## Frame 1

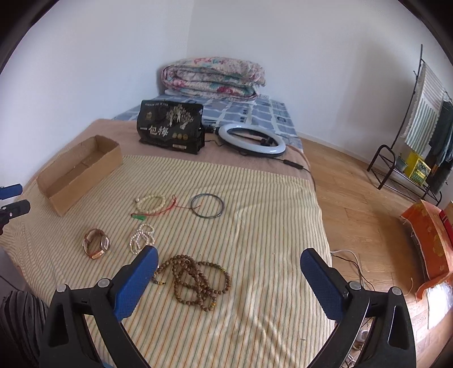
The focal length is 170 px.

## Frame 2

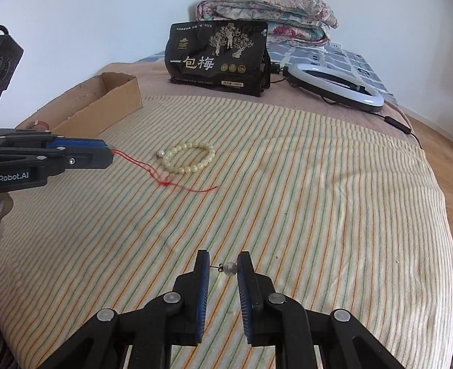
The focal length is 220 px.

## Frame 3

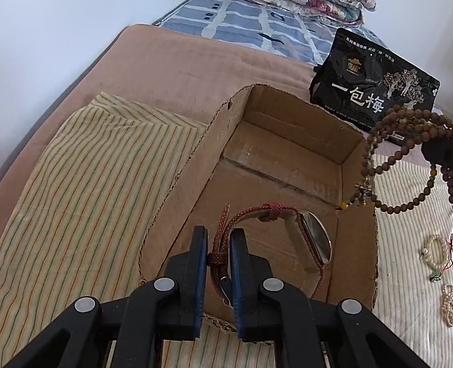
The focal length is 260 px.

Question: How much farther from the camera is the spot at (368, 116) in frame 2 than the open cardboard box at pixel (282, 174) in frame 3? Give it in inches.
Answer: 2.9 inches.

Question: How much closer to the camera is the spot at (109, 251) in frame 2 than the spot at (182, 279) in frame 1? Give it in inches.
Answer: 3.0 inches.

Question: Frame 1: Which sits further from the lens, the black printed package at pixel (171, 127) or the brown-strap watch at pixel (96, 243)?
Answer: The black printed package.

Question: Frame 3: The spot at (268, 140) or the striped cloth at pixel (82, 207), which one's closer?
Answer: The striped cloth at pixel (82, 207).

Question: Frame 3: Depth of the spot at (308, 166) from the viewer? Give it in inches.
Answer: Approx. 12.2 inches.

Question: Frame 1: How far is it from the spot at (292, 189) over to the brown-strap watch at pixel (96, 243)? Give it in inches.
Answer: Approx. 18.8 inches.

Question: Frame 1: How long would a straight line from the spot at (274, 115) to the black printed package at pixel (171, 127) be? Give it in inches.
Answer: Approx. 31.4 inches.

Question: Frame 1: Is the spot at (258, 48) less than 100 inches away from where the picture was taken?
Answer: Yes.

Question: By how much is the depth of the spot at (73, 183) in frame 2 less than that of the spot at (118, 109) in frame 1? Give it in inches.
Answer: 21.0 inches.

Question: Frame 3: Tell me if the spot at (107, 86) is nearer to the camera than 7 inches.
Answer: No.

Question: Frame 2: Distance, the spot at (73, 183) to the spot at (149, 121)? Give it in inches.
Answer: Approx. 6.2 inches.

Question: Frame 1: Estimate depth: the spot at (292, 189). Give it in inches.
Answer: Approx. 17.4 inches.

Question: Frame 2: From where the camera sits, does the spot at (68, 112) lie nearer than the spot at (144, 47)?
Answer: Yes.

